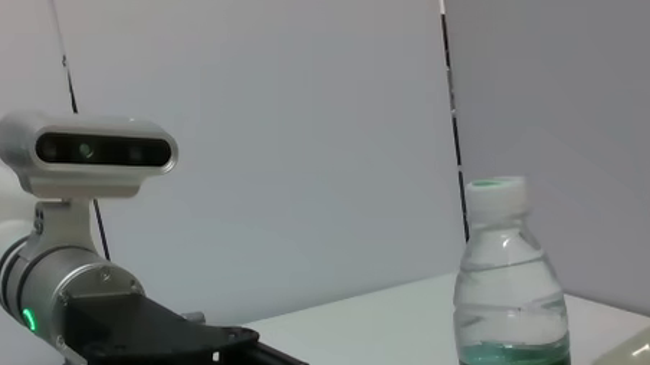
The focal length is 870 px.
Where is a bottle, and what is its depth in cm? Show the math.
Position in the image: (509, 301)
Edges: (457, 346), (568, 337)
Apparent size = sqrt((568 - 457)**2 + (346 - 337)**2) = 111 px
Actual size ~ 5.7 cm
Distance from the camera = focal length * actual size / apparent size = 870 * 5.7 / 111 = 44.7 cm
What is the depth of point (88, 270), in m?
0.479
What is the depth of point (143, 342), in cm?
40.9
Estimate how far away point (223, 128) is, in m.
0.910
